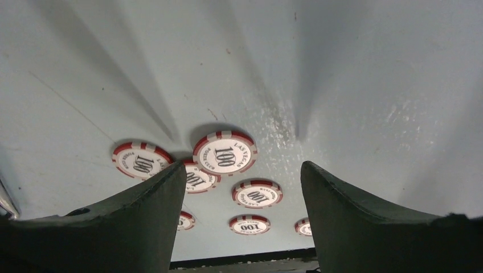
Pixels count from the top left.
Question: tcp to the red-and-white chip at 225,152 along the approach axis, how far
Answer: About 8 mm

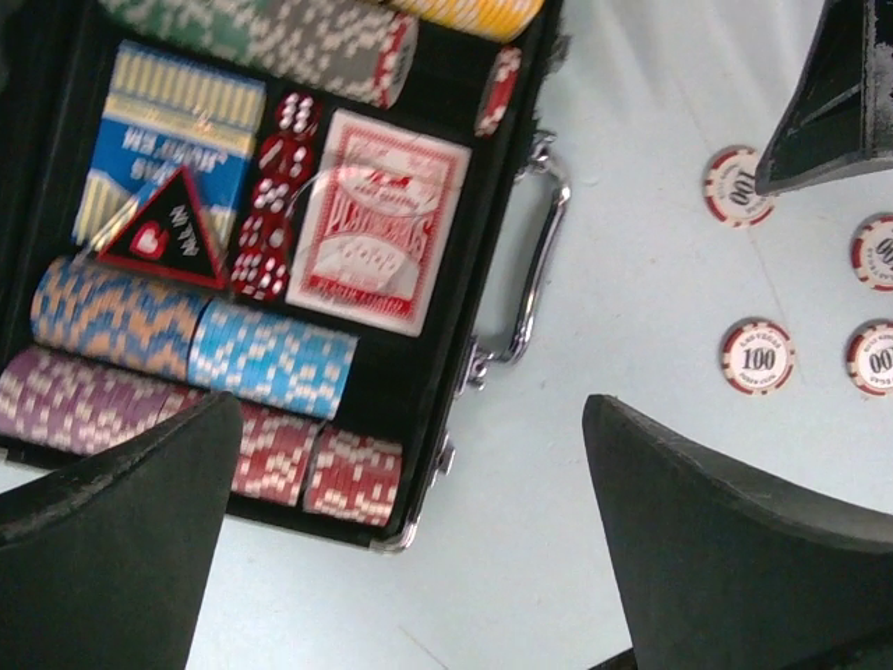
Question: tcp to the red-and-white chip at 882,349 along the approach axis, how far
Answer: About 119 mm

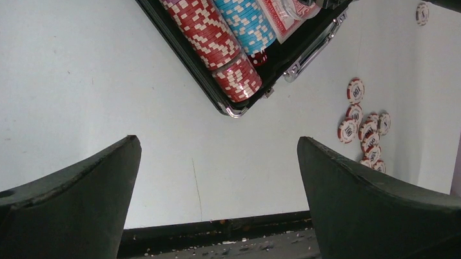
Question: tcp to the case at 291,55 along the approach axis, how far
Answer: About 156 mm

